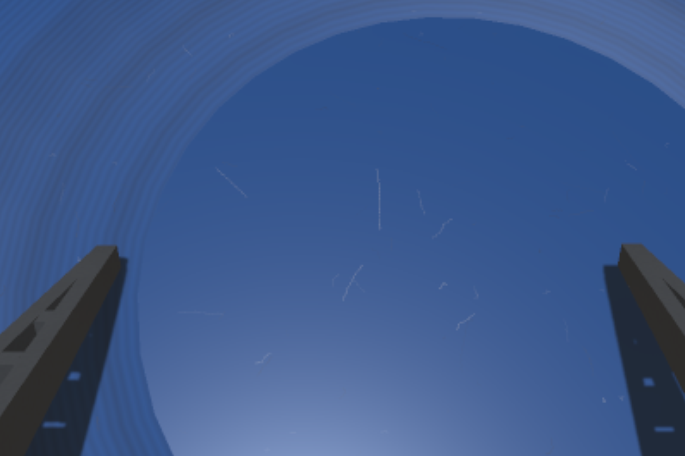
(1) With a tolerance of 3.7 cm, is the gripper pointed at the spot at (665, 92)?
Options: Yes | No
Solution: No
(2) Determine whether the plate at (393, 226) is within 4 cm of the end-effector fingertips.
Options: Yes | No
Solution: Yes
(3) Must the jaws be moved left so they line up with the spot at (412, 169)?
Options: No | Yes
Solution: No
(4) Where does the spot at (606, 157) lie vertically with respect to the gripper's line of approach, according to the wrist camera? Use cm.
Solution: 0.7 cm up.
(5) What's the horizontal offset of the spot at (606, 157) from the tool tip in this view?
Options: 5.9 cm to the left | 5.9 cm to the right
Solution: 5.9 cm to the right
